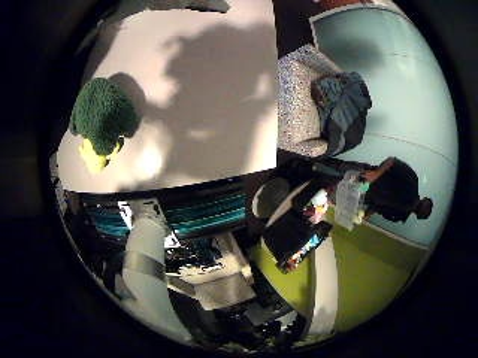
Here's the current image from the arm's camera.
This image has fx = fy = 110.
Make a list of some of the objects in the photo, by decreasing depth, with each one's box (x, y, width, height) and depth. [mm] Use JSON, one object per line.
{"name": "black bag", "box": [311, 72, 61, 85], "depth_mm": 777}
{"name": "patterned armchair", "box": [278, 45, 63, 112], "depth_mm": 755}

